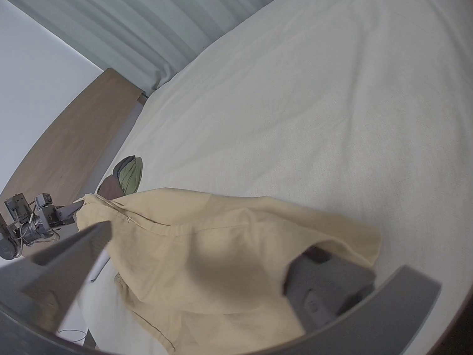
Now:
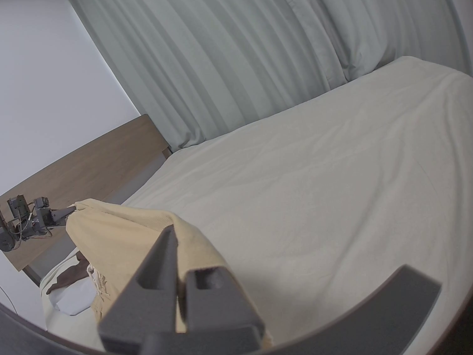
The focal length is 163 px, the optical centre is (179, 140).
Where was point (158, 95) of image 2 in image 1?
[114, 43]
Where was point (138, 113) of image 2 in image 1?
[101, 70]
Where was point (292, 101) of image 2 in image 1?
[253, 6]
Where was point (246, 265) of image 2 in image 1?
[243, 146]
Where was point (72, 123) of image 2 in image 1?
[38, 102]
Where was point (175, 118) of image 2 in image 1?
[140, 60]
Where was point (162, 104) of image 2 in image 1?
[121, 51]
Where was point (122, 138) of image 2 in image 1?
[93, 98]
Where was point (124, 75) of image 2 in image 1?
[74, 37]
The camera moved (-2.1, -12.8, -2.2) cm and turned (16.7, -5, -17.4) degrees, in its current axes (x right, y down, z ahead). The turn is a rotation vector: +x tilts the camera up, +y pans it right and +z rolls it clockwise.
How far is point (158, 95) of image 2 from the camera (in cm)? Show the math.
In image 1: (114, 43)
Lens distortion: too large to triangulate
Estimated depth ≈ 138.0 cm
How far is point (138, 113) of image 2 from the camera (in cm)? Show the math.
In image 1: (101, 70)
Lens distortion: too large to triangulate
Estimated depth ≈ 159.1 cm
